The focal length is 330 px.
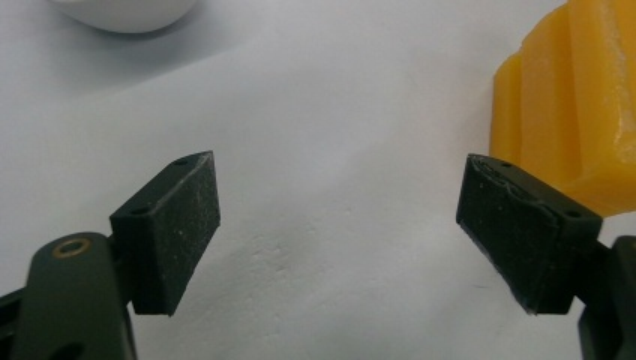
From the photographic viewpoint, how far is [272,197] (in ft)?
0.495

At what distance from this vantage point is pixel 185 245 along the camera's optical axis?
0.084 metres

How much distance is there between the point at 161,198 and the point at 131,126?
0.106 m

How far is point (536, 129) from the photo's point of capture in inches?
5.50

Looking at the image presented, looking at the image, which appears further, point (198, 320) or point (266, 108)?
point (266, 108)

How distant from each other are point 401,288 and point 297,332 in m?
0.047

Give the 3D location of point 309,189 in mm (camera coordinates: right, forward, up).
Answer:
(-4, 154, -4)

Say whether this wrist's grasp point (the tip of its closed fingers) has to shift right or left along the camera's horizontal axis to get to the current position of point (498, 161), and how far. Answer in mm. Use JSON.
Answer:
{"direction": "right", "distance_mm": 49}

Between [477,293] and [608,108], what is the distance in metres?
0.085

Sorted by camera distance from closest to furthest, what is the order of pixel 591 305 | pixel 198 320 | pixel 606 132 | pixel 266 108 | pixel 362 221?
pixel 591 305, pixel 606 132, pixel 198 320, pixel 362 221, pixel 266 108

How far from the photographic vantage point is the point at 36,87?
0.164m

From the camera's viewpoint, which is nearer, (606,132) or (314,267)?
(606,132)

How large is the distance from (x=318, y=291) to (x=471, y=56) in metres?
0.176

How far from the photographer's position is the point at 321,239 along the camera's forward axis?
144 millimetres

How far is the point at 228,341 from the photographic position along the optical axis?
0.123 metres

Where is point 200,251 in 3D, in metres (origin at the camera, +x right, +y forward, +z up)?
(-0.034, 0.093, -0.020)

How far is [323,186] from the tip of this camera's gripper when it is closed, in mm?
49

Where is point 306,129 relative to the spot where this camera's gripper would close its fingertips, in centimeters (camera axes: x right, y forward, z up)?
(-1.1, 6.2, 2.2)

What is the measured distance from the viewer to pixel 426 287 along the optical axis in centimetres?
14.0

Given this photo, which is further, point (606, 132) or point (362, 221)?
point (362, 221)

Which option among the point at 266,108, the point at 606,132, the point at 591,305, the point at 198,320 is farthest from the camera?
the point at 266,108

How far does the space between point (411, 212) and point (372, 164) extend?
1.20 inches

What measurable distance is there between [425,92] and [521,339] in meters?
0.132

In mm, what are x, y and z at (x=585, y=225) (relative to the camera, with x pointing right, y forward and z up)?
(56, 68, -10)

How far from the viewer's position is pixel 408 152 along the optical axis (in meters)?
0.170

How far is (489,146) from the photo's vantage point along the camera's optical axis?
0.178 m

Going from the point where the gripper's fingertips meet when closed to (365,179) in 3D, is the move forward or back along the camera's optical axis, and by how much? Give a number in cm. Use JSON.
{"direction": "forward", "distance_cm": 5.2}
